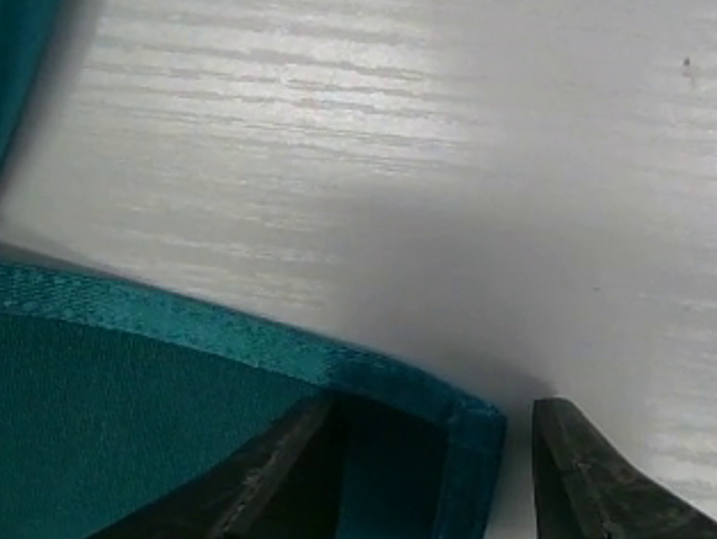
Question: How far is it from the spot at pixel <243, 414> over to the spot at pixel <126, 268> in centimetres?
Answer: Looks like 3.1cm.

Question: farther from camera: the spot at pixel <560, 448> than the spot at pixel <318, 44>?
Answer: No.

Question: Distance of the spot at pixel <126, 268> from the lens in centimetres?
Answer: Somewhere near 15.3cm.

